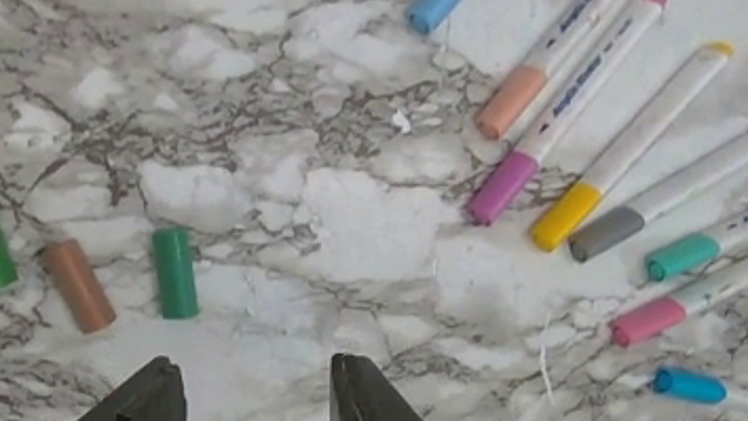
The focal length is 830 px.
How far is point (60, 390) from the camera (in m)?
0.28
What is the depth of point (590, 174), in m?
0.34
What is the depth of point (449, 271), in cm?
32.3
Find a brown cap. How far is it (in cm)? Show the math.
Pixel: (64, 259)
Edge pixels: (57, 244), (101, 329)
Apparent size = sqrt((101 - 57)^2 + (329 - 244)^2) = 96 px
Real size ≈ 3.1 cm
Distance from the camera = focal length * real size / apparent size = 830 * 3.1 / 96 = 26.8 cm
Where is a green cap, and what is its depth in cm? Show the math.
Pixel: (694, 250)
Edge pixels: (646, 270), (717, 242)
Apparent size = sqrt((717 - 646)^2 + (270 - 242)^2) = 76 px
Real size ≈ 3.4 cm
Distance from the camera = focal length * real size / apparent size = 830 * 3.4 / 76 = 37.1 cm
